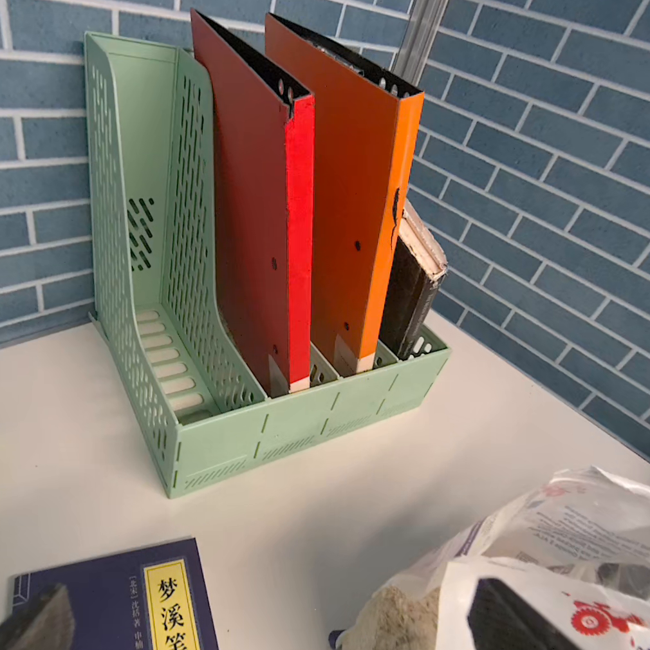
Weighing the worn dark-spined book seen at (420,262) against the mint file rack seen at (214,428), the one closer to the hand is the mint file rack.
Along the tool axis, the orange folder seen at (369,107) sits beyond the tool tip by 26.0 cm.
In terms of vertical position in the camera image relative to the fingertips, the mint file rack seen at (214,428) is further up.
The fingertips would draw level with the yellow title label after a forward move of 14.8 cm.
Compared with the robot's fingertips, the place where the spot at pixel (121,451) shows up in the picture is higher.
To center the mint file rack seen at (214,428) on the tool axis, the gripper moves 4.5 cm left and 12.4 cm down.
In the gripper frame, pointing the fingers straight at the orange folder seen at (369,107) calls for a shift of 6.5 cm right and 8.9 cm up.
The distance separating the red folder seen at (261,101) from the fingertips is 23.9 cm.
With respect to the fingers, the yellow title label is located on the left.
